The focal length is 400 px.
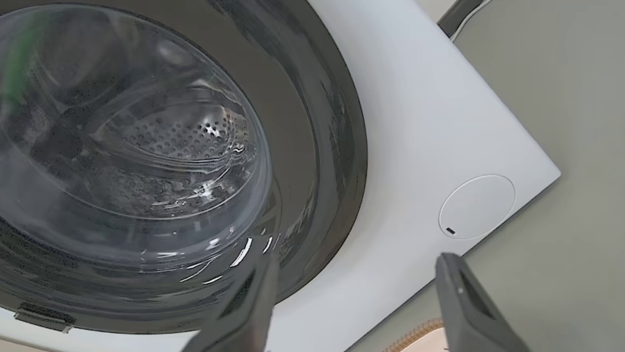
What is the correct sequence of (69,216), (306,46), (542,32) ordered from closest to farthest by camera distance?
(306,46)
(69,216)
(542,32)

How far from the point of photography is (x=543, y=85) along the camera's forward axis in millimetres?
598

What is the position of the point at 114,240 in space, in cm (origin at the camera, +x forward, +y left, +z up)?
(49.8, 24.0, -7.9)

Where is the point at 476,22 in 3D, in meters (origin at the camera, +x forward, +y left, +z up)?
(0.853, -0.349, 0.326)

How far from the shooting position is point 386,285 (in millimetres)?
550

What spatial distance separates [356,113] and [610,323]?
329 mm

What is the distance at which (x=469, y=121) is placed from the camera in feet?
1.390

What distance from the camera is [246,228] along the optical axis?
470mm

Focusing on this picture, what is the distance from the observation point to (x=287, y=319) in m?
0.570

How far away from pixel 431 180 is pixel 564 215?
0.175 metres

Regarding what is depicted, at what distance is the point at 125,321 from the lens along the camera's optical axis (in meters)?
0.502

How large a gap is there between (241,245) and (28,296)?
0.248m

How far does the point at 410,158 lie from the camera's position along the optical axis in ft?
1.447

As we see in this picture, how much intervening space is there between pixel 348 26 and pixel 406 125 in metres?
0.116

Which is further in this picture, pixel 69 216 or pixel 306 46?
pixel 69 216

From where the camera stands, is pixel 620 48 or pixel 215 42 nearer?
pixel 215 42

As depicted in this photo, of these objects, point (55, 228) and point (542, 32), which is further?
point (542, 32)

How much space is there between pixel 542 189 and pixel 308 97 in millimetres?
328

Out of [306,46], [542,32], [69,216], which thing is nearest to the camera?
[306,46]

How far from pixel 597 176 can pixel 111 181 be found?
572mm

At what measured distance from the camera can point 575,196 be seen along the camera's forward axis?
1.494ft

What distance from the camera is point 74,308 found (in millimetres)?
484

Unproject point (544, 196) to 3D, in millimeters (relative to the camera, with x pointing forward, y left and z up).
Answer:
(494, -306, -26)
